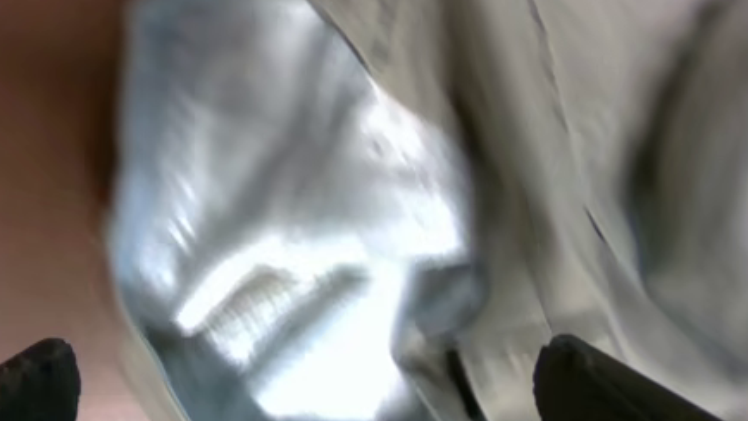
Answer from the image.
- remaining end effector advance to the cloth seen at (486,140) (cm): 18
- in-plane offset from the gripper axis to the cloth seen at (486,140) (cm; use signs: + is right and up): (+9, -3)
